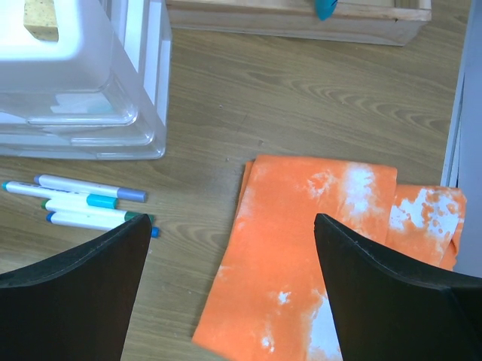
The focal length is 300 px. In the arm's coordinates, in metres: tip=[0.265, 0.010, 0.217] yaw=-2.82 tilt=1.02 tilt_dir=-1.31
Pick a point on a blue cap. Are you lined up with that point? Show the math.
Blue cap: at (98, 201)
Where the gripper would land if it went straight down: (221, 224)
Offset right in the image ≈ -0.139 m
Offset up in the image ≈ 0.026 m
Image right, in the arm's axes = (cos(yaw), sin(yaw)) = (cos(-2.82), sin(-2.82)) = (-0.949, -0.316)
Image up, in the arm's axes = (-sin(yaw), cos(yaw)) = (0.316, -0.949)
Move = offset right * image right + offset up * image up = -0.139 * (-0.949, -0.316) + 0.026 * (0.316, -0.949) = (0.140, 0.019) m
Goal = tip + move = (0.265, 0.010) + (0.140, 0.019) = (0.405, 0.029) m
Length of the move = sqrt(0.140^2 + 0.019^2) = 0.141 m
Lined up (within 0.02 m)? 0.141 >= 0.02, so no
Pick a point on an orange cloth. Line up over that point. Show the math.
Orange cloth: at (266, 312)
Where the gripper would land if it went straight down: (221, 224)
Offset right in the image ≈ 0.049 m
Offset up in the image ≈ -0.097 m
Image right, in the arm's axes = (cos(yaw), sin(yaw)) = (cos(-2.82), sin(-2.82)) = (-0.949, -0.316)
Image up, in the arm's axes = (-sin(yaw), cos(yaw)) = (0.316, -0.949)
Move = offset right * image right + offset up * image up = 0.049 * (-0.949, -0.316) + (-0.097) * (0.316, -0.949) = (-0.077, 0.077) m
Goal = tip + move = (0.265, 0.010) + (-0.077, 0.077) = (0.188, 0.087) m
Length of the move = sqrt((-0.077)^2 + 0.077^2) = 0.109 m
Lined up before moving (within 0.02 m)? 0.109 >= 0.02, so no
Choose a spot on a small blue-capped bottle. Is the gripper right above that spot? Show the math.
Small blue-capped bottle: at (324, 11)
Where the gripper would land if it went straight down: (221, 224)
Offset right in the image ≈ 0.112 m
Offset up in the image ≈ 0.231 m
Image right, in the arm's axes = (cos(yaw), sin(yaw)) = (cos(-2.82), sin(-2.82)) = (-0.949, -0.316)
Image up, in the arm's axes = (-sin(yaw), cos(yaw)) = (0.316, -0.949)
Move = offset right * image right + offset up * image up = 0.112 * (-0.949, -0.316) + 0.231 * (0.316, -0.949) = (-0.033, -0.255) m
Goal = tip + move = (0.265, 0.010) + (-0.033, -0.255) = (0.232, -0.245) m
Length of the move = sqrt((-0.033)^2 + (-0.255)^2) = 0.257 m
Lined up (within 0.02 m)? 0.257 >= 0.02, so no
